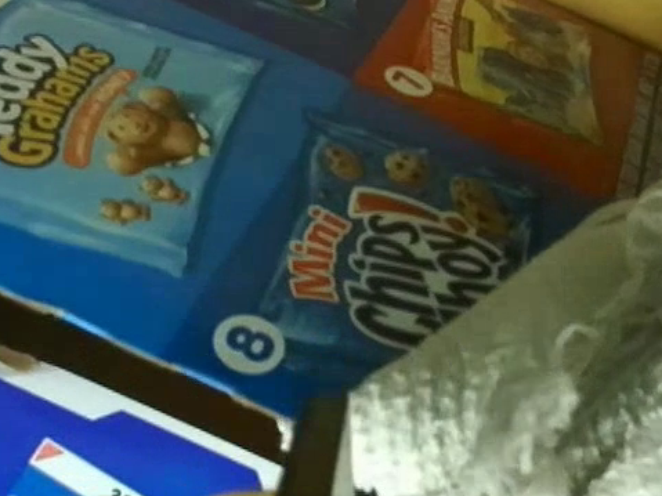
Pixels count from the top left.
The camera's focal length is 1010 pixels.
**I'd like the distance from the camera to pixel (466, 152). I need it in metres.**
About 0.269 metres from the camera.

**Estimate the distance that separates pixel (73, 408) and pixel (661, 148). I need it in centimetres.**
About 19.2 centimetres apart.

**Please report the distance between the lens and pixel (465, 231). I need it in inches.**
About 9.6 inches from the camera.

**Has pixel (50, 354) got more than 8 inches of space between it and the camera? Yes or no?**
Yes

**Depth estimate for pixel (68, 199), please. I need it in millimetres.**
Close to 217 millimetres.

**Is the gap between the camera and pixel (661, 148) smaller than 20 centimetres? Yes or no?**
No

